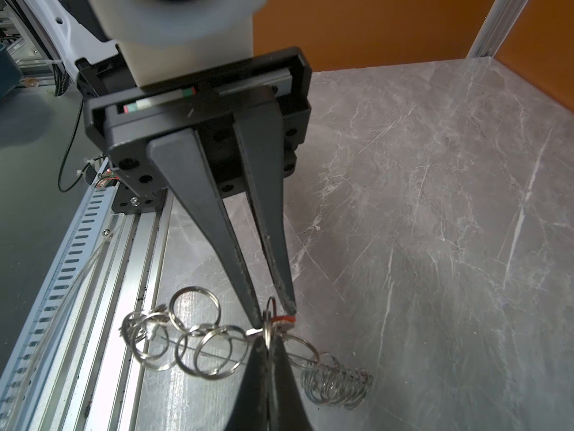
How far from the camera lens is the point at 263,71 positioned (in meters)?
0.110

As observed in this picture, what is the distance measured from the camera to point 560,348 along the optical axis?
0.259 meters

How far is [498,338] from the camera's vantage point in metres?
0.261

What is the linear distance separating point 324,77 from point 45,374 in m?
0.631

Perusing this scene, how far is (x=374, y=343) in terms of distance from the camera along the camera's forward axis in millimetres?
253

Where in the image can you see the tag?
(282,319)

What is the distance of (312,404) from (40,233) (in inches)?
15.18

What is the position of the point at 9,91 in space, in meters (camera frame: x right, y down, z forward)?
(-0.615, -0.258, 0.487)

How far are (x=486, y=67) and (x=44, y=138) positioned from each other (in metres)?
0.931

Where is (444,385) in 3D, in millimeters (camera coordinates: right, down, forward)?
(138, 141, 236)

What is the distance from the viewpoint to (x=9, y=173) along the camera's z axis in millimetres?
365

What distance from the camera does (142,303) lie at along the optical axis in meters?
0.267

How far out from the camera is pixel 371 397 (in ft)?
0.748

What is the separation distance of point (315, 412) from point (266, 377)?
0.188m

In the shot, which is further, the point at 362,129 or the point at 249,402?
the point at 362,129

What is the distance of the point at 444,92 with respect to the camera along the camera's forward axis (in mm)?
519

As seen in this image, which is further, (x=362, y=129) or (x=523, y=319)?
(x=362, y=129)

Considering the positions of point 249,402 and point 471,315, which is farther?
point 471,315
